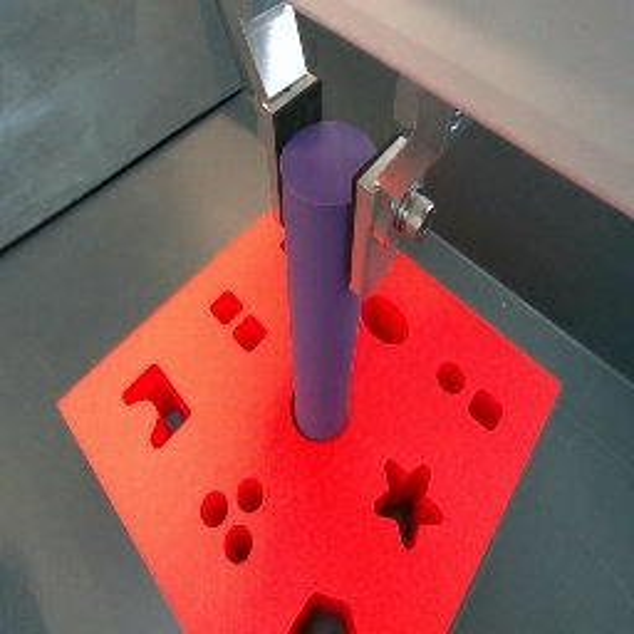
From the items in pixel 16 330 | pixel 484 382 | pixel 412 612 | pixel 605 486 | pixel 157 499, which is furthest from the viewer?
pixel 16 330

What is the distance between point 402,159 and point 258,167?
325 mm

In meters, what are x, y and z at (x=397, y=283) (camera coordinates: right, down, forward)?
(0.064, -0.018, 0.284)

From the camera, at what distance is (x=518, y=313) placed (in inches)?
13.17

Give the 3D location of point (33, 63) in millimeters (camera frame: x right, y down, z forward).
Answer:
(-268, -184, 371)

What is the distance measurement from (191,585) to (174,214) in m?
0.272

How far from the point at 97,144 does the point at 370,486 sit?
37.4cm

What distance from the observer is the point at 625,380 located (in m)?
0.305

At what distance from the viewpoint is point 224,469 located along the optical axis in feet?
0.723

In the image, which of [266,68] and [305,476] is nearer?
[266,68]

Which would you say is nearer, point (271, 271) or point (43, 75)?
point (271, 271)

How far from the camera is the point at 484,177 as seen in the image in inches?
12.38

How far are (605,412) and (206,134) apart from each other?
43.2 cm

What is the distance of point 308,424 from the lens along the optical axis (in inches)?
8.55

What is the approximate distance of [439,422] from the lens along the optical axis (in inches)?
9.24

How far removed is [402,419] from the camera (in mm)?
235

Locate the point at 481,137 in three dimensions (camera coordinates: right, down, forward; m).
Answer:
(0.135, -0.106, 0.301)

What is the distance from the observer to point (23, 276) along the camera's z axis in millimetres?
346

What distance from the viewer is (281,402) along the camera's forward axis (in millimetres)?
240

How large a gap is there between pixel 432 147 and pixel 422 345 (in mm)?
157

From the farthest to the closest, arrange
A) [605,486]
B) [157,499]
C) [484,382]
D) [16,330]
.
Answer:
[16,330] → [605,486] → [484,382] → [157,499]

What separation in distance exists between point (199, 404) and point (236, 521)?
0.196 ft
